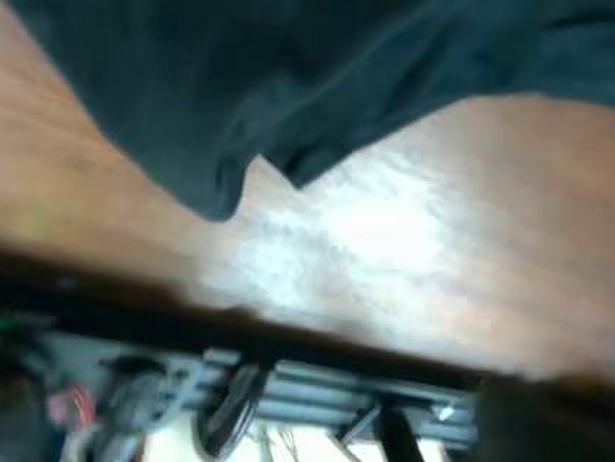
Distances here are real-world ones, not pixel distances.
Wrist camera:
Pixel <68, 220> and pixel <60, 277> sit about 35 mm from each other.
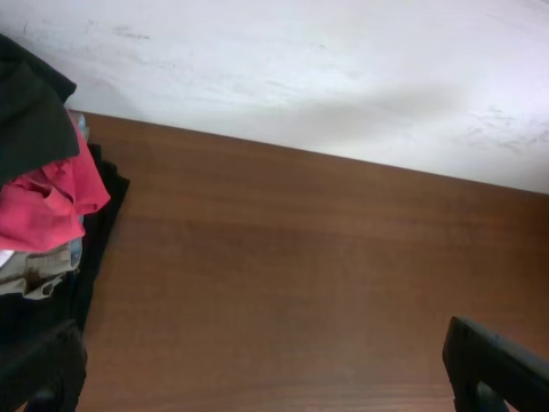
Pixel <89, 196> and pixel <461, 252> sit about 657 mm from each other.
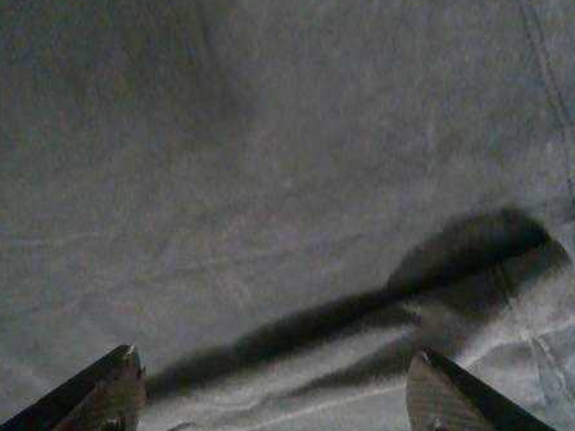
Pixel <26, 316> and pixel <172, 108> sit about 140 mm from each other.
